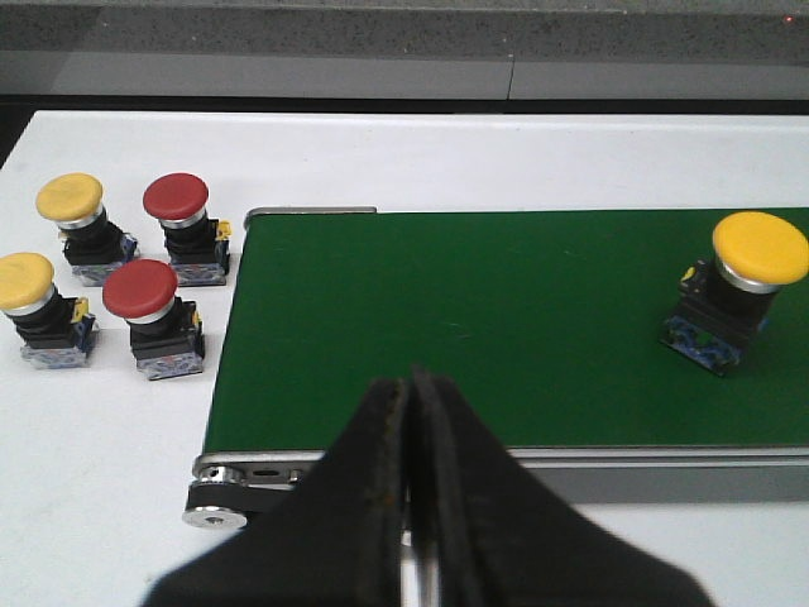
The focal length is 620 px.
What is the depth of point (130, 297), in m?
0.323
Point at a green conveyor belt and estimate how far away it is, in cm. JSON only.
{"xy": [540, 309], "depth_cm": 32.9}
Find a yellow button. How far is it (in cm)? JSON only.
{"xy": [760, 245], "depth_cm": 26.4}
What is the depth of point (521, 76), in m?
0.517
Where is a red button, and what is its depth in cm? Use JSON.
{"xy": [175, 196], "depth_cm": 37.1}
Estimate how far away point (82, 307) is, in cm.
36.6
